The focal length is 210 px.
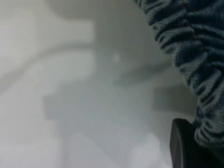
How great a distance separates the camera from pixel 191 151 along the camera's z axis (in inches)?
3.66

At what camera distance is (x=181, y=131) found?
4.36 inches

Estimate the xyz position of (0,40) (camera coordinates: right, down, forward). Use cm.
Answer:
(-7.7, -3.1, 14.6)

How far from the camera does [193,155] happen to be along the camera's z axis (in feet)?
0.295

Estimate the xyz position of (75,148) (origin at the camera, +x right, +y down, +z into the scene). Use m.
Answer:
(-0.030, 0.049, 0.168)

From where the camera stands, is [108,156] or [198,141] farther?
[108,156]

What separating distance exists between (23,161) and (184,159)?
12.8 centimetres

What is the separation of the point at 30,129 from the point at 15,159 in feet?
0.087

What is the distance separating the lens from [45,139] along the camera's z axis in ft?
0.538

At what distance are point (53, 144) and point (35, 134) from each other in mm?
15

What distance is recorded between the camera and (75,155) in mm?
169

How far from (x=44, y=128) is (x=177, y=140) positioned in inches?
3.90

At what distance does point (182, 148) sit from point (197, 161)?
0.011 meters

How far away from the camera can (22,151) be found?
6.45 inches

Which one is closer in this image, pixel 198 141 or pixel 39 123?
pixel 198 141

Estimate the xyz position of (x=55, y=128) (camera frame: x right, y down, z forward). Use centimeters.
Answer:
(-4.5, 3.2, 16.3)

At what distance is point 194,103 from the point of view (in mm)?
167

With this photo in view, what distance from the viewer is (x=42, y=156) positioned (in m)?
0.166

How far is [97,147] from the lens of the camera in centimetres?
16.9

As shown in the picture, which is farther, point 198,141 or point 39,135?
point 39,135
